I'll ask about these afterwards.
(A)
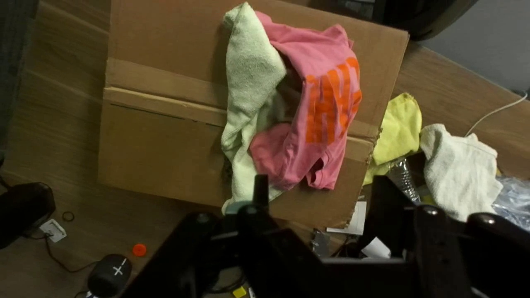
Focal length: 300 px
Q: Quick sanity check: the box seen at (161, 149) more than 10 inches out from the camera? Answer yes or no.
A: Yes
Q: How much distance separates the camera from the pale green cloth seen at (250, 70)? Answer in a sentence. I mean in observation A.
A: Its depth is about 16.8 inches.
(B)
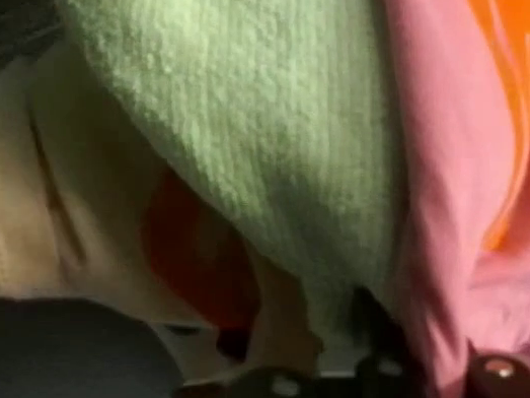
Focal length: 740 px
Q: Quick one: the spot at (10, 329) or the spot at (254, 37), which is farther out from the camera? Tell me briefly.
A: The spot at (10, 329), I'd say.
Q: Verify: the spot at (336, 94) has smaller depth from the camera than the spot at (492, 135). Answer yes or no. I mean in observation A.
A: Yes
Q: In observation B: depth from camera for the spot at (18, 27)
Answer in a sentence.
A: Its depth is about 48.0 inches.
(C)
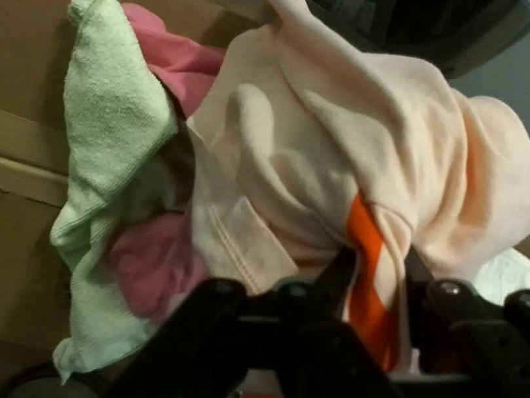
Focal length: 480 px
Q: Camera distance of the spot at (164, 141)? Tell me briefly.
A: Somewhere near 14.4 inches.
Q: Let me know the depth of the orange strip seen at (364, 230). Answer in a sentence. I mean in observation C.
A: It's 5.7 inches away.
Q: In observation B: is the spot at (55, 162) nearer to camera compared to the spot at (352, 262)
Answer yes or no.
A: No
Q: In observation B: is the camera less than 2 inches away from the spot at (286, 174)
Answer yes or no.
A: No
